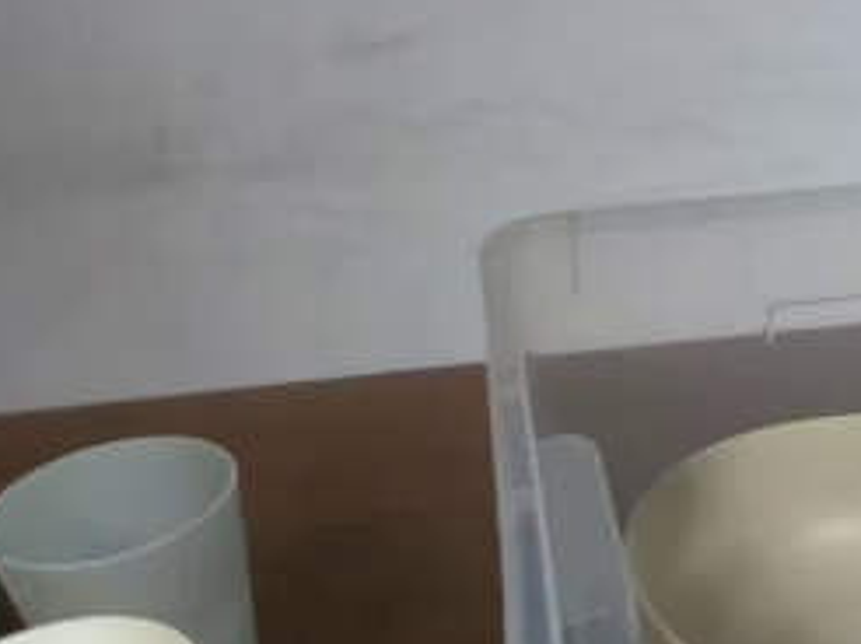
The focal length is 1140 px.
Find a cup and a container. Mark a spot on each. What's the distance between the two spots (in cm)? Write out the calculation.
Cup: at (117, 491), depth ≈ 37.4 cm
Container: at (715, 320), depth ≈ 39.5 cm
Difference in the image plane ≈ 20.8 cm
Depth difference = 39.5 - 37.4 = 2.1 cm
Distance = sqrt(difference in the image plane^2 + depth difference^2) = sqrt(20.8^2 + 2.1^2) = 20.9 cm
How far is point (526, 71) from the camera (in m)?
0.551
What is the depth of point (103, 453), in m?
0.373
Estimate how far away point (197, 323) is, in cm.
59.5
